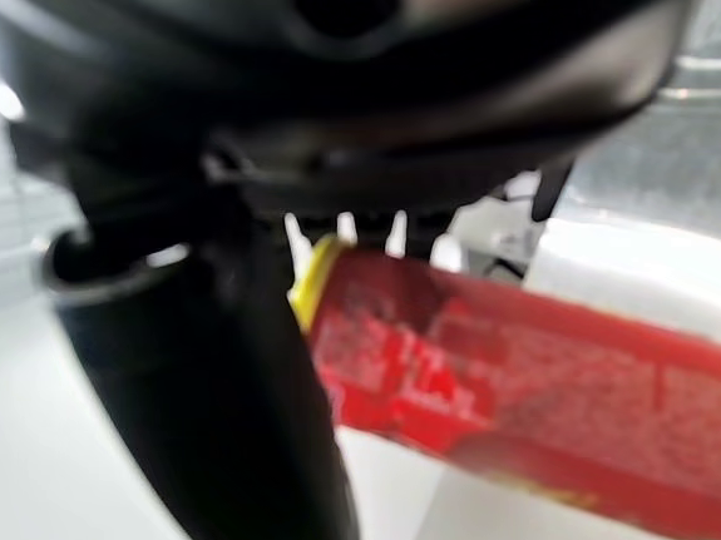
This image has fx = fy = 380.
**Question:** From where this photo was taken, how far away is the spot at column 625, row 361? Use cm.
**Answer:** 9.5 cm

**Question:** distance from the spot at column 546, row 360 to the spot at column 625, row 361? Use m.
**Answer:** 0.020 m

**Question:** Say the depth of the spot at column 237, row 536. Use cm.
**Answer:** 6.4 cm

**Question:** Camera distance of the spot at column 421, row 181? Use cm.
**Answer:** 6.3 cm

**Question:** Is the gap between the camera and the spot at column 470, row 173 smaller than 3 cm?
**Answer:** no

